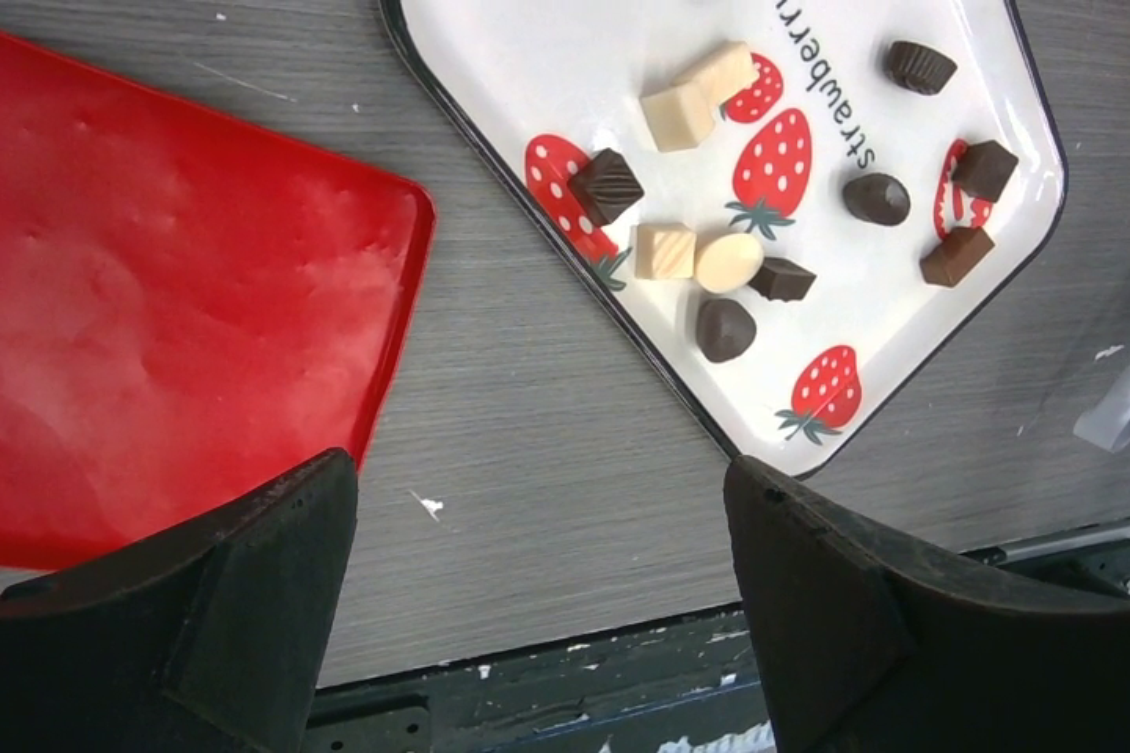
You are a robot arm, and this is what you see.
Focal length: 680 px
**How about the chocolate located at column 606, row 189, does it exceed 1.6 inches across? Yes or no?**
no

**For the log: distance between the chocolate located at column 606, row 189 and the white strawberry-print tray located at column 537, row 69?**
approx. 2.3 inches

